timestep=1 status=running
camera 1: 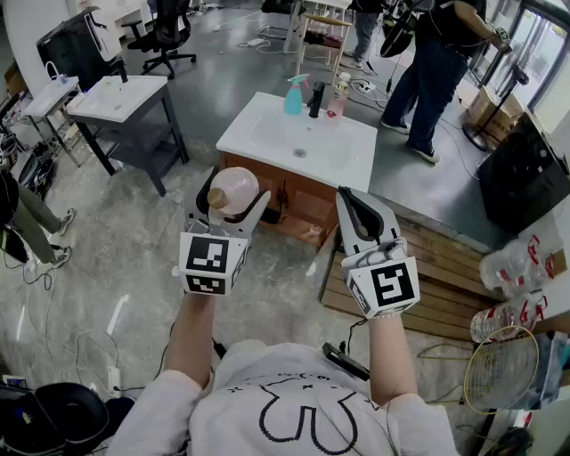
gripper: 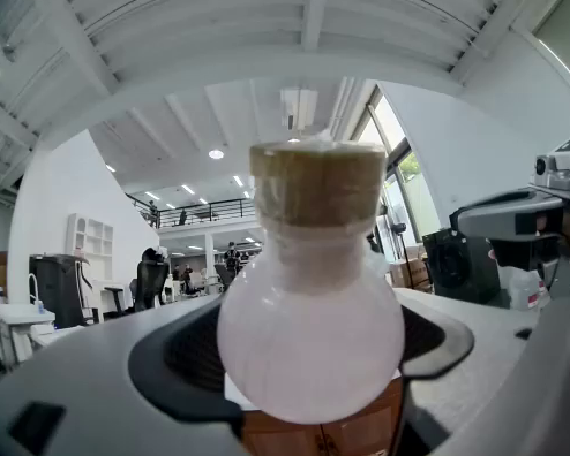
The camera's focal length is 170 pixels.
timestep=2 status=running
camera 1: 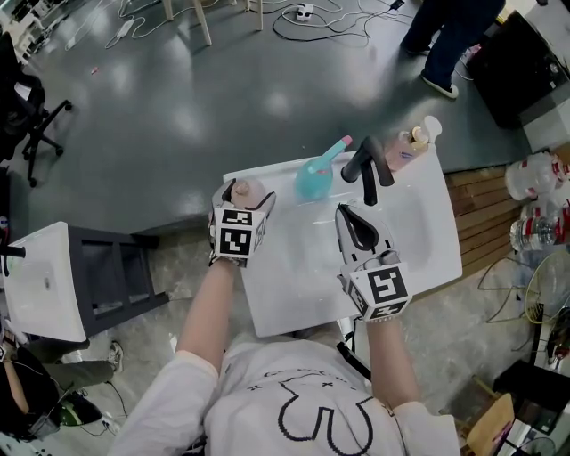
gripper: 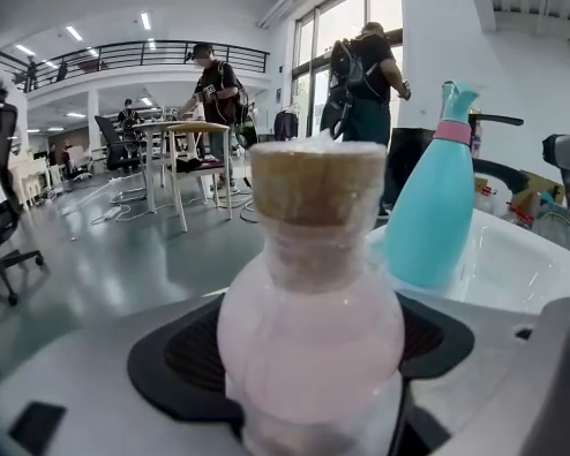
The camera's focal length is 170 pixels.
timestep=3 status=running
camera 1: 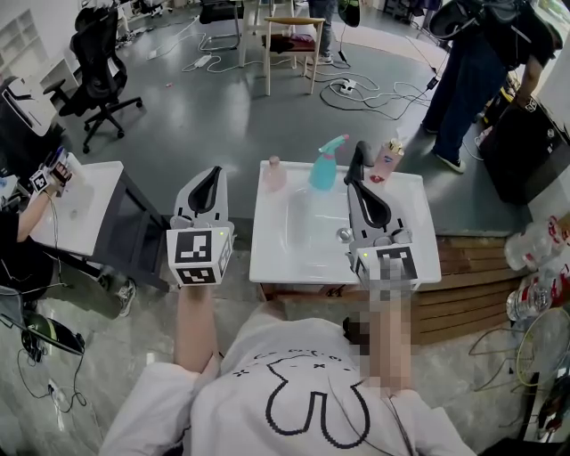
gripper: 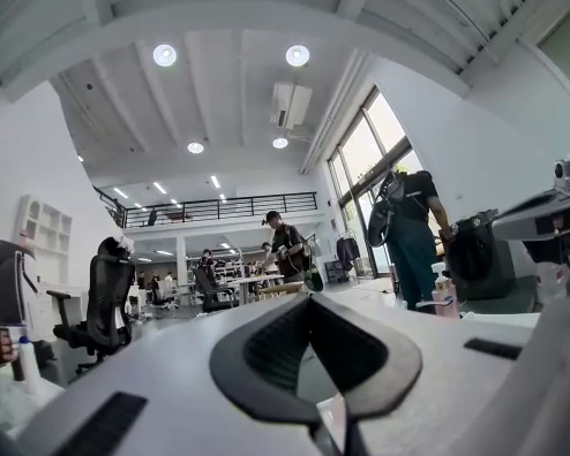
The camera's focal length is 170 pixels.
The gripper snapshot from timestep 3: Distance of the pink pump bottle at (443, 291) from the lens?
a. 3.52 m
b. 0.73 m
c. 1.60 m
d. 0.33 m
d. 0.33 m
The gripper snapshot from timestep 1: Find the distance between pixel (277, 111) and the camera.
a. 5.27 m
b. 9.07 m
a. 5.27 m
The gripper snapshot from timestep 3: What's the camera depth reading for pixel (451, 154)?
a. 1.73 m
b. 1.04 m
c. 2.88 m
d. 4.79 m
a. 1.73 m
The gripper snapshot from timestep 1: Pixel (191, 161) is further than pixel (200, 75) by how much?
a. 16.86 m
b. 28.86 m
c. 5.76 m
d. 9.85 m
c. 5.76 m
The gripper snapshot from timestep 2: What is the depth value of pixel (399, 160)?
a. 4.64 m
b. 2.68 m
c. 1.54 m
c. 1.54 m
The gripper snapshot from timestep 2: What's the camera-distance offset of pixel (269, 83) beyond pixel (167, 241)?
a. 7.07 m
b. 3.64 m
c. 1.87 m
b. 3.64 m
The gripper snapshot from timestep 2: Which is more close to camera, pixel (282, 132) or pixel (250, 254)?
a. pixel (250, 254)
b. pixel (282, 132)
a. pixel (250, 254)
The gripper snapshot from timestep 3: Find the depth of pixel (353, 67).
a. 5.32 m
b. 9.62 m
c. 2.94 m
c. 2.94 m
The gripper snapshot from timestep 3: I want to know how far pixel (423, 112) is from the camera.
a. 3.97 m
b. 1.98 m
b. 1.98 m
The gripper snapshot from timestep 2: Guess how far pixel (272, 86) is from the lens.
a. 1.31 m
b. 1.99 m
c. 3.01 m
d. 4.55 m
d. 4.55 m
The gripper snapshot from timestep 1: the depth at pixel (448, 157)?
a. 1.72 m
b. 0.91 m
a. 1.72 m
